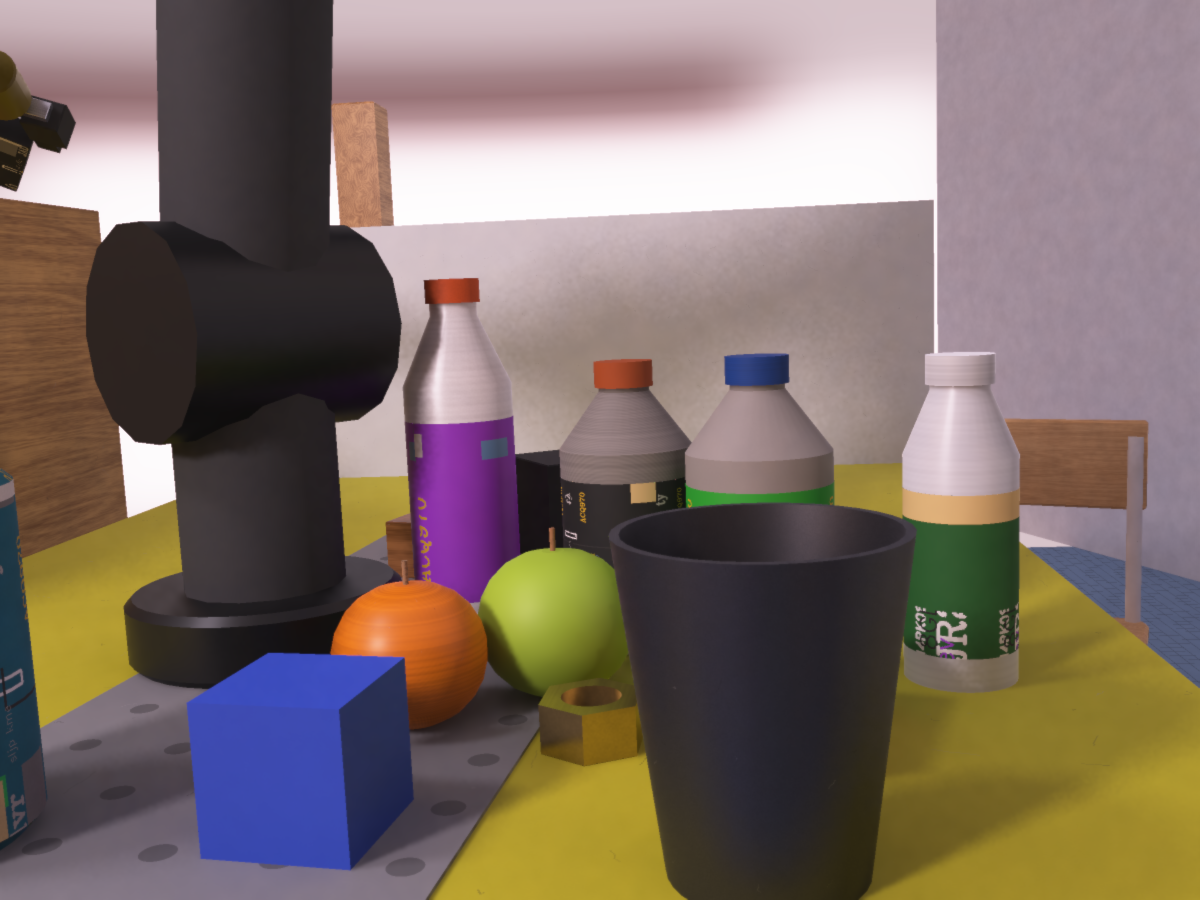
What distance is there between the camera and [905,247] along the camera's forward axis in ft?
3.771

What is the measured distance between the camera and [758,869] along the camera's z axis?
33.0cm

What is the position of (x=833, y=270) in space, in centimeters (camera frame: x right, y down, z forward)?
(23.1, -17.8, 115.9)

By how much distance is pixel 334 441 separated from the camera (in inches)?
23.98

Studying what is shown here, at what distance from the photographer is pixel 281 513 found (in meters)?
0.575

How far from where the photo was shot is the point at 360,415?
633 mm

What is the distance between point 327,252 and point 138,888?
12.78 inches

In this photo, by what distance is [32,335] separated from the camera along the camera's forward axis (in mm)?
1116

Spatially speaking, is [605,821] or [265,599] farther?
[265,599]

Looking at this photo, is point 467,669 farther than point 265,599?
No

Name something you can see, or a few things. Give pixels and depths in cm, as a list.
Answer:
- bottle (459, 447): 62.4 cm
- nut (590, 725): 44.8 cm

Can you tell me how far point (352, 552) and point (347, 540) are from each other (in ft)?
0.154

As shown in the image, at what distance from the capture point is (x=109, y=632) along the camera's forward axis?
66.8 centimetres

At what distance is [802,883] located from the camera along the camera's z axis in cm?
33.1

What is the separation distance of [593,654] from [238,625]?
0.568 ft

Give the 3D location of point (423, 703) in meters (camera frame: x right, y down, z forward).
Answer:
(-0.071, 0.102, 0.469)

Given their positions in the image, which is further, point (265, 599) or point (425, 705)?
point (265, 599)

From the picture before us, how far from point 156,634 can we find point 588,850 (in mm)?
275
